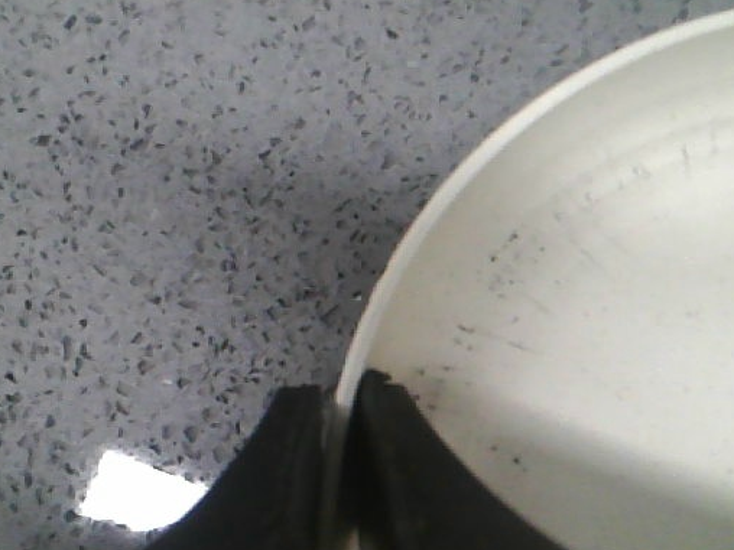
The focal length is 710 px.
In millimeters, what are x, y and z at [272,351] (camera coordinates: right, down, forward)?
(-19, 16, 144)

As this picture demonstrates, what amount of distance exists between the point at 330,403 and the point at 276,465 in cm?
3.2

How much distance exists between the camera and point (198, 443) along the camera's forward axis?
140 millimetres

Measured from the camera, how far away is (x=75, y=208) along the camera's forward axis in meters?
0.15

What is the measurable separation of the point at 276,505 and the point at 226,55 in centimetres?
10.9

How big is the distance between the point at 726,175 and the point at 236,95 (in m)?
0.10

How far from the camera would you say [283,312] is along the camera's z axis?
146 mm

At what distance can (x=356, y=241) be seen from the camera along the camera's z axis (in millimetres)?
149

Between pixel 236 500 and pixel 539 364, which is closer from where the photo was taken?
pixel 236 500

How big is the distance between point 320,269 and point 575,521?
0.07 meters

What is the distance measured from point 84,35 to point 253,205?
0.181 ft

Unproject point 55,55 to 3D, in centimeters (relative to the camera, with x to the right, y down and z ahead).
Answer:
(-6.9, -4.9, 15.5)

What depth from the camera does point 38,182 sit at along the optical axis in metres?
0.15

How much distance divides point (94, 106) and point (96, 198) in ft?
0.07

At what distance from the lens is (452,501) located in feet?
0.27

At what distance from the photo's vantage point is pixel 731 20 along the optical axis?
0.410 feet

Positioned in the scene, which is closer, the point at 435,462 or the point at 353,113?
the point at 435,462

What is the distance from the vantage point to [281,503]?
0.265 ft

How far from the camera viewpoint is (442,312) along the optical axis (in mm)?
140

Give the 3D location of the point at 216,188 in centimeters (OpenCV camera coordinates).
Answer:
(-3.2, -1.9, 15.1)

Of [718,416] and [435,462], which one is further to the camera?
[718,416]
